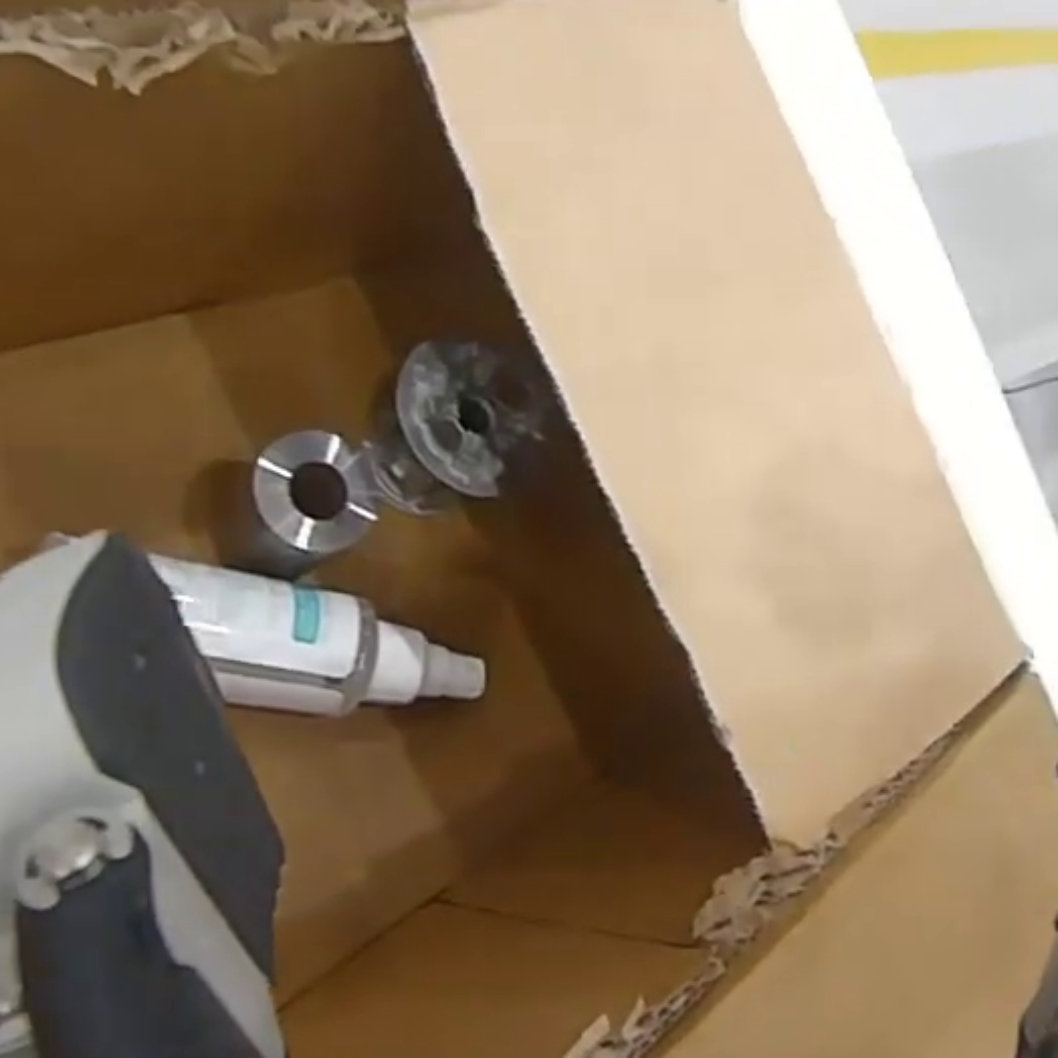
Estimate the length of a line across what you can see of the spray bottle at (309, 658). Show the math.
Actual size ≈ 3.9 cm
Edge pixels: (299, 714), (323, 589)
Size in pixels = √((323 - 299)² + (714 - 589)²) = 127 px
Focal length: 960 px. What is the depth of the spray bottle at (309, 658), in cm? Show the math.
Depth = focal length · actual size / size in pixels = 960 · 3.9 / 127 = 29.5 cm
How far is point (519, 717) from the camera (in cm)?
36.9
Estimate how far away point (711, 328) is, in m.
0.26
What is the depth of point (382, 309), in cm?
36.9
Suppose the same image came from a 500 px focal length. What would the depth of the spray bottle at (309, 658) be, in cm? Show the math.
Depth = focal length · actual size / size in pixels = 500 · 3.9 / 127 = 15.4 cm
